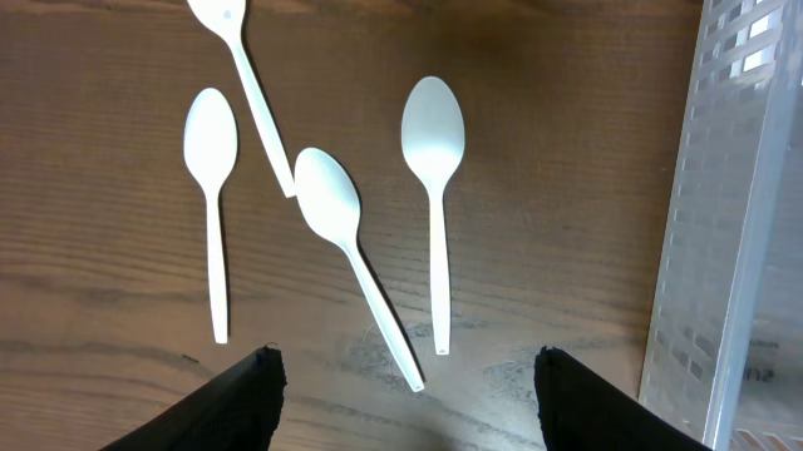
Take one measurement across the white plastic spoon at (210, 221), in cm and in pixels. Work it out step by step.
Physical size ≈ 14.2 cm
Edges: (210, 88), (210, 302)
Apparent size = 302 − 88 = 214 px
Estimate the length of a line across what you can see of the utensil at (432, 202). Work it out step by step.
Physical size ≈ 14.5 cm
Edges: (432, 77), (432, 315)
Apparent size = 315 − 77 = 238 px
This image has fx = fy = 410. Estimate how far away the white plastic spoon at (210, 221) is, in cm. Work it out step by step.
Distance = focal length × physical size ÷ apparent size = 410 × 14.2 ÷ 214 = 27.2 cm
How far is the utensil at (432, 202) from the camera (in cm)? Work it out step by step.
Distance = focal length × physical size ÷ apparent size = 410 × 14.5 ÷ 238 = 25.0 cm
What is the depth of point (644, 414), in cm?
6.4
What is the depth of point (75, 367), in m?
0.300
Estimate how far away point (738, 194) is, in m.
0.156
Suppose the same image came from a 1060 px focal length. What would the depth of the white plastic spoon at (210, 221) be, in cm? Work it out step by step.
Distance = focal length × physical size ÷ apparent size = 1060 × 14.2 ÷ 214 = 70.3 cm
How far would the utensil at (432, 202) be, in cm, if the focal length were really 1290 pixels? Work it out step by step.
Distance = focal length × physical size ÷ apparent size = 1290 × 14.5 ÷ 238 = 78.6 cm
